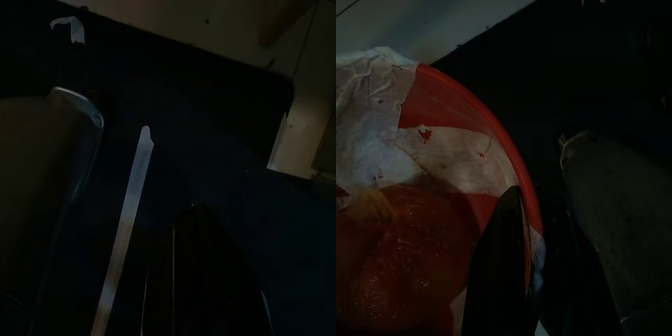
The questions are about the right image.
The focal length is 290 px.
The camera is separated from point (554, 132) by 602 millimeters.
The range from the camera to the red bowl @ (438, 104) is 115 millimeters.
Checking point (625, 42) against point (361, 210), the farther from the camera turns out to be point (625, 42).
When point (376, 58) and point (405, 209) are compared by camera distance, the farther is point (405, 209).
